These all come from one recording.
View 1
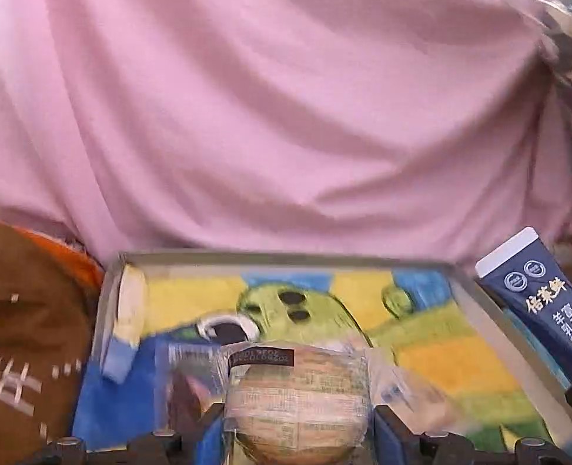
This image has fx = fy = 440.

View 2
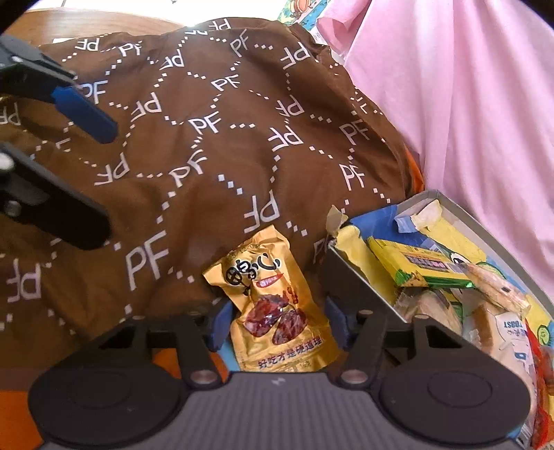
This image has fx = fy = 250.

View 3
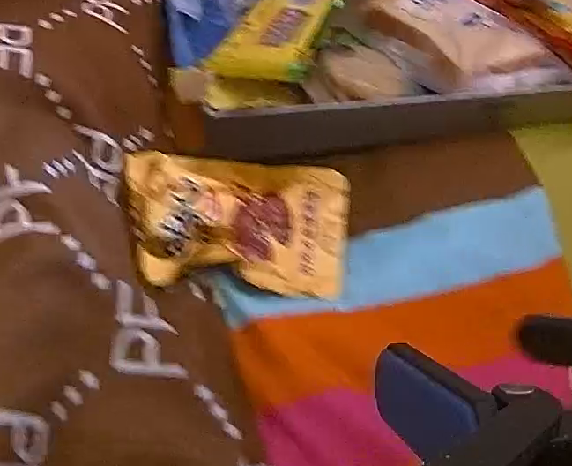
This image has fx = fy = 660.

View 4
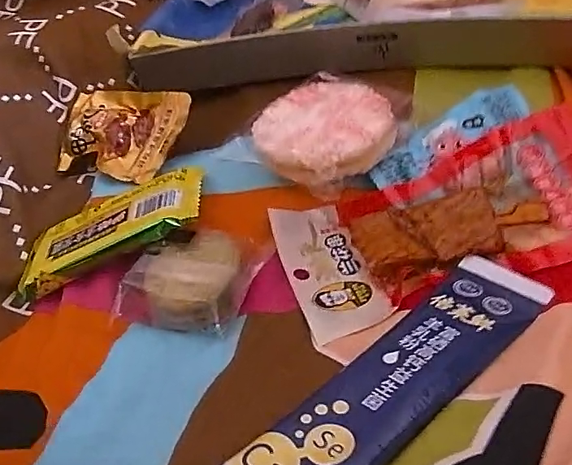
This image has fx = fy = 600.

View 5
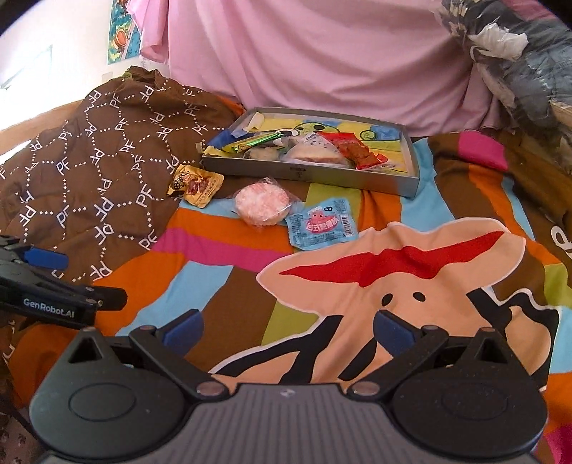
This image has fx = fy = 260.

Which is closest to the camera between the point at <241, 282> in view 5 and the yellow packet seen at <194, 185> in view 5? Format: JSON {"result": "point at <241, 282> in view 5"}
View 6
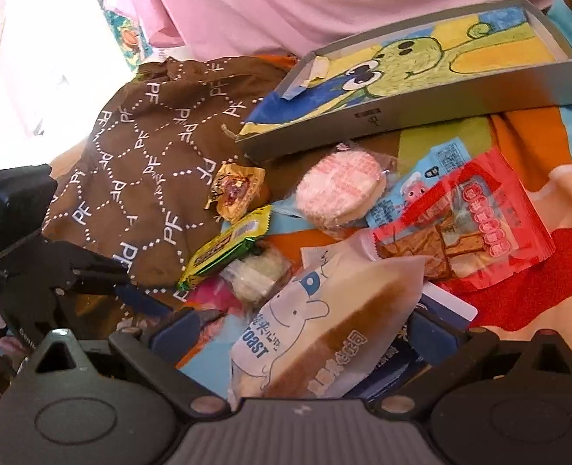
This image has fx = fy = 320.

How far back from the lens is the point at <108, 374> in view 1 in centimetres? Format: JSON {"result_cm": 26.4}
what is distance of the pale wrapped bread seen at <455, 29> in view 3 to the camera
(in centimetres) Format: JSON {"result_cm": 37.7}
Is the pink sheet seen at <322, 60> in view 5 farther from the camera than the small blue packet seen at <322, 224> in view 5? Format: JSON {"result": true}
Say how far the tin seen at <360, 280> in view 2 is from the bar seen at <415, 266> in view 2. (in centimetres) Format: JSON {"result_cm": 5.5}
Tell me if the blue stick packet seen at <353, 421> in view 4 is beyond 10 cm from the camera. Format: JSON {"result": true}
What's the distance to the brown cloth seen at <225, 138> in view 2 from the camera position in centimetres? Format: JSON {"result_cm": 20.6}
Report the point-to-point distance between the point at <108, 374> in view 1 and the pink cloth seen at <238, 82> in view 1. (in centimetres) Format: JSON {"result_cm": 27.8}
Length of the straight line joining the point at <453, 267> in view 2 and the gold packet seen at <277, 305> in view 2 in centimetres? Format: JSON {"result_cm": 17.4}
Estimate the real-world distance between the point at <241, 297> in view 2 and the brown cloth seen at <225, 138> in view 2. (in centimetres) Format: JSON {"result_cm": 14.0}
